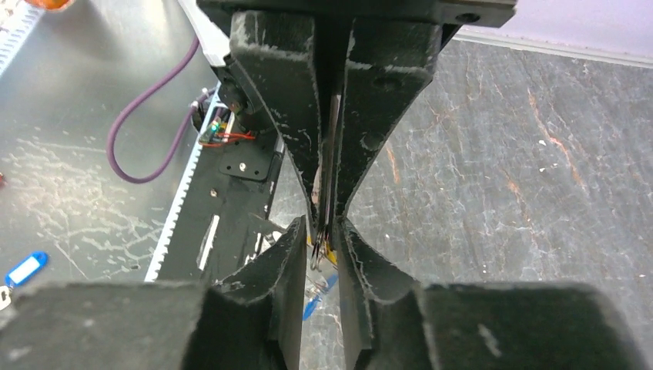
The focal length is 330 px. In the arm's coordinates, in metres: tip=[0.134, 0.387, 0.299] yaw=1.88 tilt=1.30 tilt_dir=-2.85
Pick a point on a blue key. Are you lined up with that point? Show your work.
Blue key: at (312, 306)
Going straight down, the gripper lands at: (320, 229)
Error right in the picture ~ 0.000 m
Error up in the picture ~ -0.017 m
Picture right, in the arm's axes = (cos(yaw), sin(yaw)) = (cos(1.88), sin(1.88)) = (-0.304, 0.953)
Picture up, in the arm's axes = (-sin(yaw), cos(yaw)) = (-0.953, -0.304)
Move = error right * picture right + error up * picture up = 0.000 * (-0.304, 0.953) + (-0.017) * (-0.953, -0.304) = (0.016, 0.005) m
New position = tip + move = (0.134, 0.387) + (0.016, 0.005) = (0.150, 0.392) m
Distance to move = sqrt(0.016**2 + 0.005**2) = 0.017 m
Lined up (within 0.02 m)? 0.017 < 0.02, so yes
